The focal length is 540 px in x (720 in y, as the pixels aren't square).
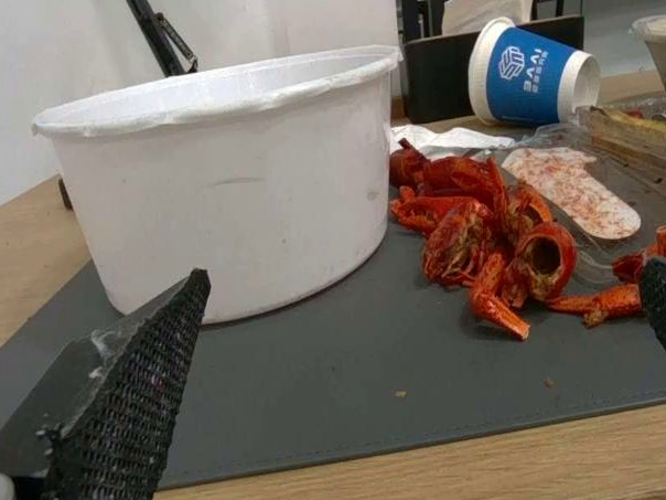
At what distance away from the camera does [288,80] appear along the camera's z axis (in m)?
0.438

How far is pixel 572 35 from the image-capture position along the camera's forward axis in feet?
2.118

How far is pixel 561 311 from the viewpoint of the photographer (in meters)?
0.235

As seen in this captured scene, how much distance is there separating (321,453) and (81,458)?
0.119 meters

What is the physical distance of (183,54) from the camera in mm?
645

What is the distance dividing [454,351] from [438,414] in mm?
37

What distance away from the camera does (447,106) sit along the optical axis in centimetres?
68.9

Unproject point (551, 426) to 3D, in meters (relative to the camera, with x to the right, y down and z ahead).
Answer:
(0.076, 0.046, 0.179)

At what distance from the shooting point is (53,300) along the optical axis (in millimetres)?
375

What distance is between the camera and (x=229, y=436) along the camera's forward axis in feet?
0.690

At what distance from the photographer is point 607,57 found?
111.31 inches

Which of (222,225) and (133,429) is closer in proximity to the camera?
(133,429)

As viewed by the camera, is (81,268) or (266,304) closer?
(266,304)

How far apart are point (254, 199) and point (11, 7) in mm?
719

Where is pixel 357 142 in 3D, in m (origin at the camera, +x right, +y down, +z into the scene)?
(0.014, -0.042, 0.285)

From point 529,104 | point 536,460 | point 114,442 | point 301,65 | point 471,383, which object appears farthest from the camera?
point 529,104

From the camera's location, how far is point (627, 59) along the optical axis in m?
2.823

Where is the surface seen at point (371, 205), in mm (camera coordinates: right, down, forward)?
(23, -19, 313)

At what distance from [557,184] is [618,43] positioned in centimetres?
297.5

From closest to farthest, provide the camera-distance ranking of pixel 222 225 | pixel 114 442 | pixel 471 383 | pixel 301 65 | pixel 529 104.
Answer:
pixel 114 442 → pixel 471 383 → pixel 222 225 → pixel 301 65 → pixel 529 104

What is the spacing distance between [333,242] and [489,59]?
35.1cm

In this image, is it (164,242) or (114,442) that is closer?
(114,442)

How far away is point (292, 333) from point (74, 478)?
0.192 metres
